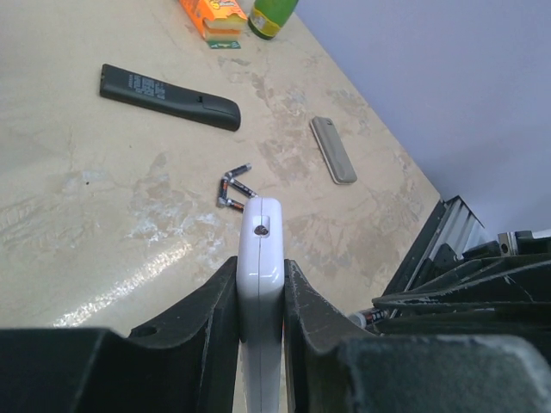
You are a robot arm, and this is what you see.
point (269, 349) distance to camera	5.1 inches
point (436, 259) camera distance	24.4 inches
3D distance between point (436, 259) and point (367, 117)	13.1 inches
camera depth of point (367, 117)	29.0 inches
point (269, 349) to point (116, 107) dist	14.8 inches
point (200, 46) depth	21.0 inches
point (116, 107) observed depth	15.7 inches
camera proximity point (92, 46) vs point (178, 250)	point (178, 250)
